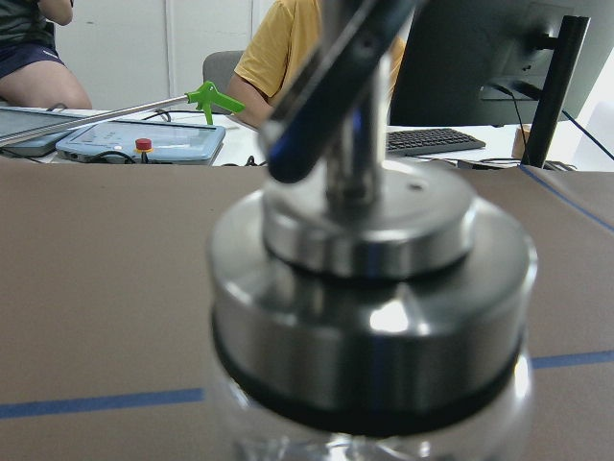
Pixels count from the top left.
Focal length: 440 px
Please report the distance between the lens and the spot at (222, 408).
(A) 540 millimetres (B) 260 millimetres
B
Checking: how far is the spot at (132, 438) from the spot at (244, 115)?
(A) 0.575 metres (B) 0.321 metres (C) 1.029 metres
C
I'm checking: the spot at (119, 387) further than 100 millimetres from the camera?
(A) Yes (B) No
A
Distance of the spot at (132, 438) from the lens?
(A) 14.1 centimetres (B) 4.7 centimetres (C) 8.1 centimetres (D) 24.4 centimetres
D
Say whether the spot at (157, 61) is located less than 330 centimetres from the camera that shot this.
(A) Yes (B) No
A
